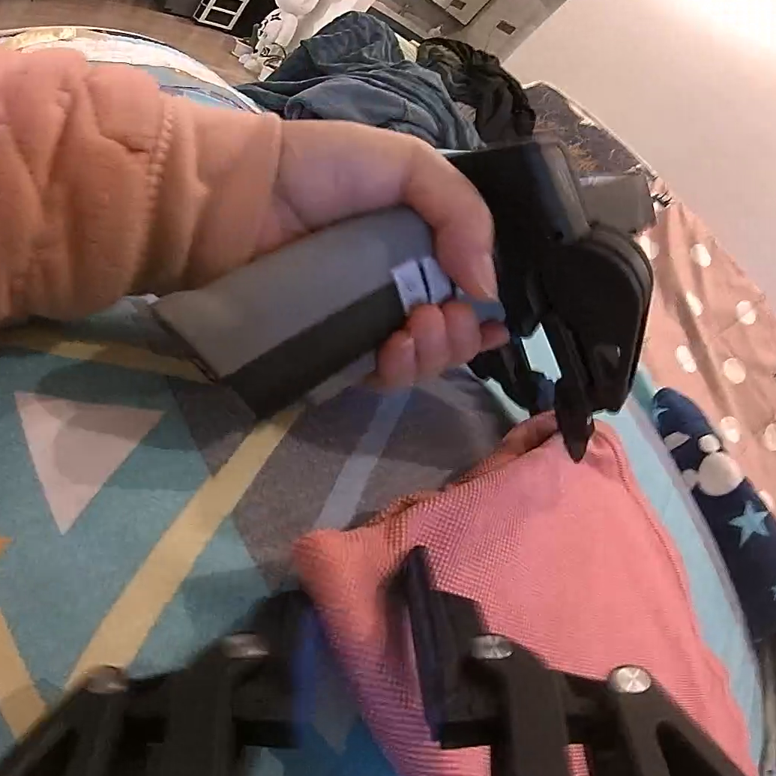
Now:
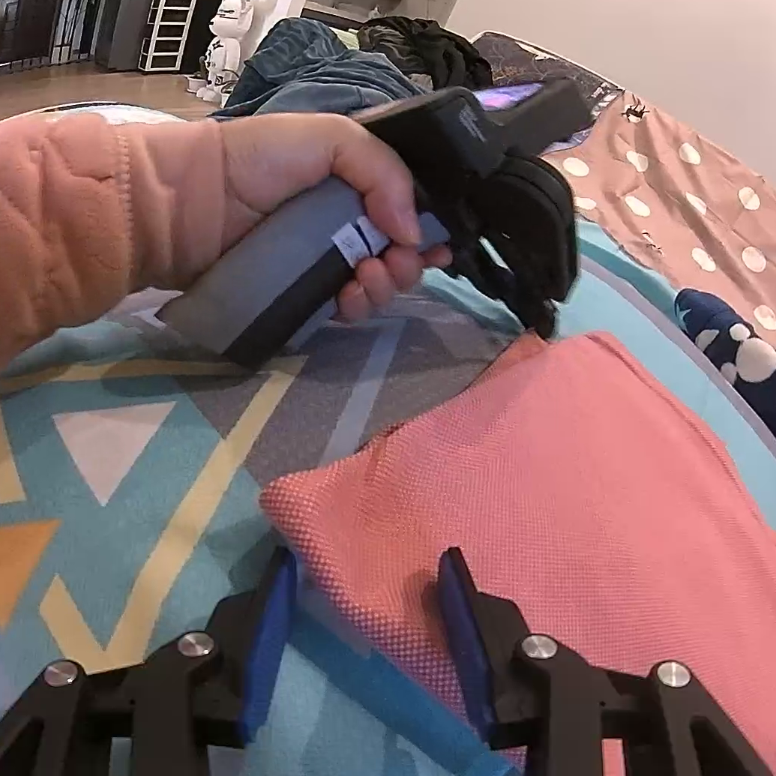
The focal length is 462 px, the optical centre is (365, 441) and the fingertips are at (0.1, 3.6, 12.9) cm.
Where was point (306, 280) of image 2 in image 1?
[352, 313]
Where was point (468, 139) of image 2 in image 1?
[559, 195]
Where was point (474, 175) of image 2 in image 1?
[558, 237]
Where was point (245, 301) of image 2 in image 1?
[275, 319]
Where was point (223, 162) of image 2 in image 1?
[279, 162]
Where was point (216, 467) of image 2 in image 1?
[202, 507]
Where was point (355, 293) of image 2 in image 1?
[402, 345]
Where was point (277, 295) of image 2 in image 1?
[315, 322]
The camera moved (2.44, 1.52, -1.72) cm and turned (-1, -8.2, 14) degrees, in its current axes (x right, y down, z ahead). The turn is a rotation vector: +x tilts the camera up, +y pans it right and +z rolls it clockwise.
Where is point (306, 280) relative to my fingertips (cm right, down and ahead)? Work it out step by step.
Same point in image 1: (352, 313)
Lens distortion: small
With the camera's turn undone = (352, 313) rotated by (1, 8.2, -14) degrees = (386, 303)
Shift in x = 386 - 306 = 80 px
Pixels from centre = 386 - 365 = 21 px
Depth = (focal length * move right - pixels from centre * move ahead) / shift = (462 * 2.44 - 21 * (-1.72)) / 80 = (1127.28 - (-36.12)) / 80 = 1163.4 / 80 = 14.5 cm
Right of the camera ~ -2.0 cm
Down from the camera ~ -5.4 cm
Offset = (right, down, depth) - fingertips = (-2.0, -5.4, 14.5) - (0.1, 3.6, 12.9) = (-2.1, -9.0, 1.6) cm
Between the fingers? no
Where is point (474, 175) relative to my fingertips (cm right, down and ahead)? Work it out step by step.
Same point in image 1: (558, 237)
Lens distortion: noticeable, but triangulation still works here
With the camera's turn undone = (558, 237) rotated by (1, 8.2, -14) degrees = (580, 161)
Shift in x = 580 - 474 = 106 px
Pixels from centre = 580 - 365 = 215 px
Depth = (focal length * move right - pixels from centre * move ahead) / shift = (462 * 2.44 - 215 * (-1.72)) / 106 = (1127.28 - (-369.8)) / 106 = 1497.08 / 106 = 14.1 cm
Right of the camera ~ 3.9 cm
Down from the camera ~ -9.4 cm
Offset = (right, down, depth) - fingertips = (3.9, -9.4, 14.1) - (0.1, 3.6, 12.9) = (3.8, -13.0, 1.2) cm
Between the fingers? no
